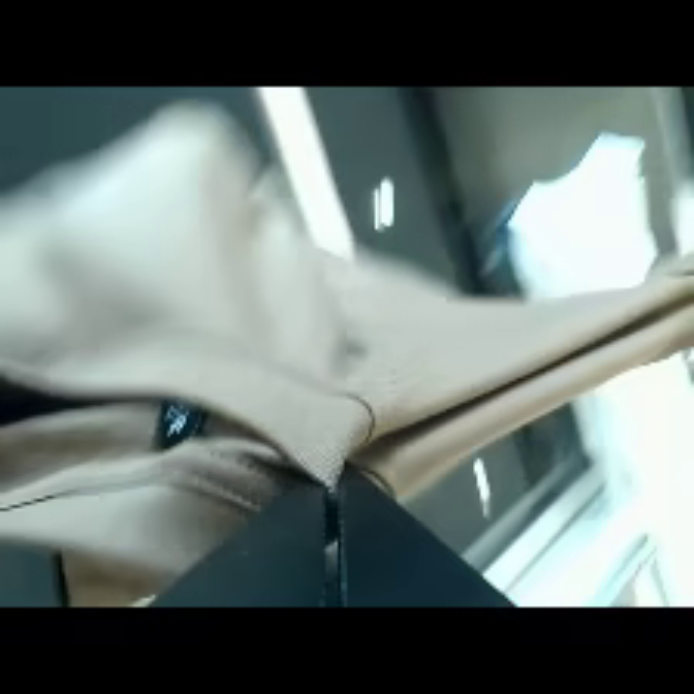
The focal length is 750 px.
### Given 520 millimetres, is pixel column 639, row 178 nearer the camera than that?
no

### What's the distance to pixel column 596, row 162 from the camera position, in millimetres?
789 millimetres

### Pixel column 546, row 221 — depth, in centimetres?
73 centimetres

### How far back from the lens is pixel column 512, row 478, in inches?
26 inches

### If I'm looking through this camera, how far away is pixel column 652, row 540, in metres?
0.76 metres

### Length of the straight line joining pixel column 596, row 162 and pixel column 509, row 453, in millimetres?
344 millimetres

